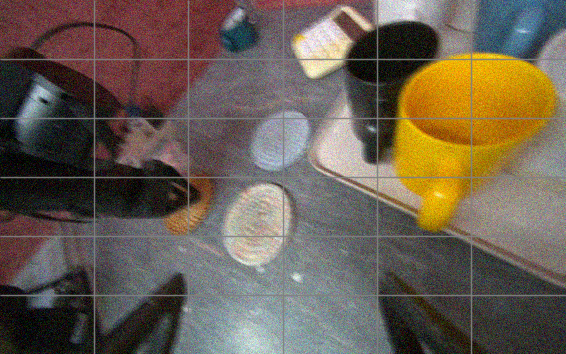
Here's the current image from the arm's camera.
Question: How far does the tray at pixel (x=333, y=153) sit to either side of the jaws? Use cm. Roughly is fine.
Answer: Right by 8 centimetres

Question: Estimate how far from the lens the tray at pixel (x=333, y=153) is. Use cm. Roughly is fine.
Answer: About 28 centimetres

